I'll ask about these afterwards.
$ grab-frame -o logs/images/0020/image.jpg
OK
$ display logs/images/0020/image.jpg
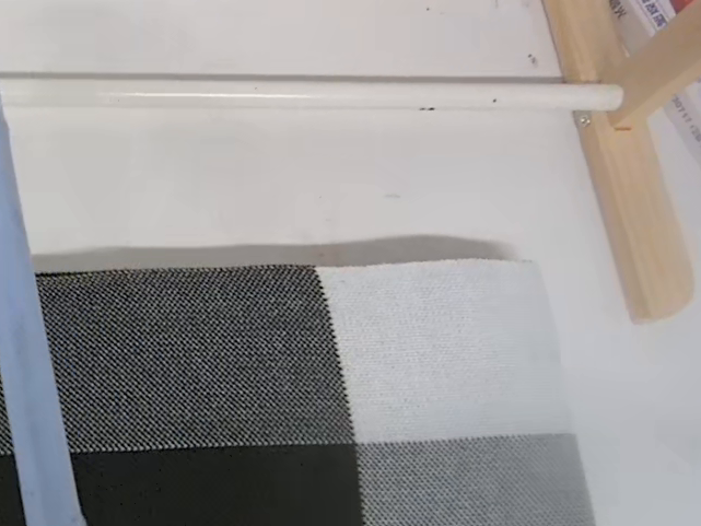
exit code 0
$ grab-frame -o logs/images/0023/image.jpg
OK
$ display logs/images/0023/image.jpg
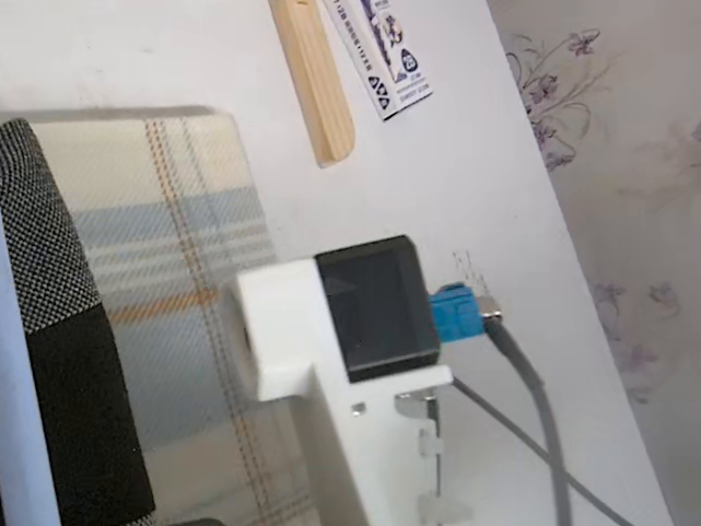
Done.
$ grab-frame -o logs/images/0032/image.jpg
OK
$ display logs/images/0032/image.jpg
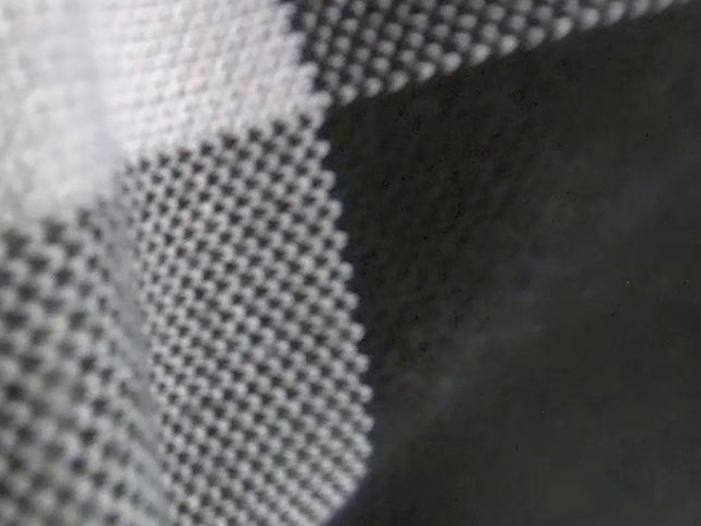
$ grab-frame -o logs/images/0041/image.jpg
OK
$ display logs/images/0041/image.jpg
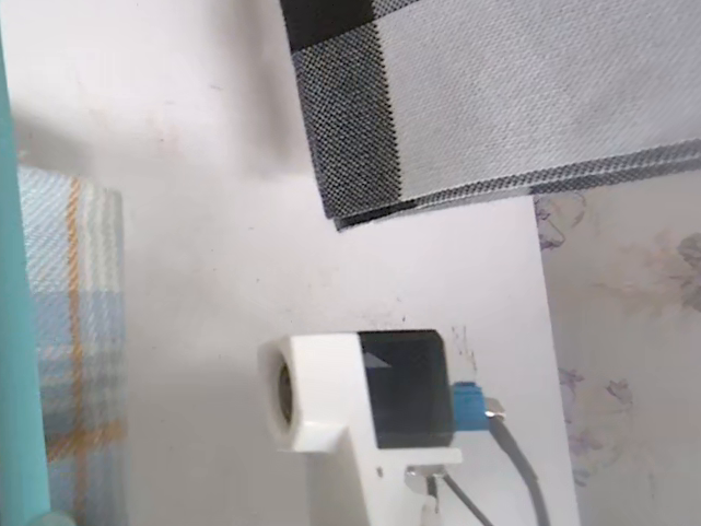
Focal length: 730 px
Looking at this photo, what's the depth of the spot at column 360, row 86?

15.4 inches.

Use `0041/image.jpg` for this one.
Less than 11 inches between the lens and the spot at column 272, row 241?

No.

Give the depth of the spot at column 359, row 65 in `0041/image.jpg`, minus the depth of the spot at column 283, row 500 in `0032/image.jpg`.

11.9 inches.

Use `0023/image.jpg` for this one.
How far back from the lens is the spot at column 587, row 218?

30.7 inches.

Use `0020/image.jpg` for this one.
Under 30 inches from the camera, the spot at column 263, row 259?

Yes.

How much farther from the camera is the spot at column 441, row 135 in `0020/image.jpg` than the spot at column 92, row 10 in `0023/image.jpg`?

3.4 inches.

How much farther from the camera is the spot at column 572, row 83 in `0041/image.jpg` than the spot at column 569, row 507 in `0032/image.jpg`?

9.8 inches.

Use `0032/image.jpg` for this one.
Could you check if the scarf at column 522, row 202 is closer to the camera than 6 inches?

Yes.

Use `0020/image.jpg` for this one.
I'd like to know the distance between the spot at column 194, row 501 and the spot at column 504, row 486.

5.3 inches.

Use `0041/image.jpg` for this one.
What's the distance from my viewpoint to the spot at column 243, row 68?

15.9 inches.

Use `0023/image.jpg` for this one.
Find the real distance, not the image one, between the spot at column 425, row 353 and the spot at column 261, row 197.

9.1 inches.

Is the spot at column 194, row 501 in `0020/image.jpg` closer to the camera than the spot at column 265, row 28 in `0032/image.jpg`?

No.

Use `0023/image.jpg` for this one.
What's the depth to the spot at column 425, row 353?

8.0 inches.

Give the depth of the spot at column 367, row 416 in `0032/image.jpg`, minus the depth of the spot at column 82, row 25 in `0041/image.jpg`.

-8.8 inches.

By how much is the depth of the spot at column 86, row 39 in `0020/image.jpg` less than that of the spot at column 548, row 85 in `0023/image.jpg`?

15.9 inches.

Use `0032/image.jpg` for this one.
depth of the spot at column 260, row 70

2.8 inches.

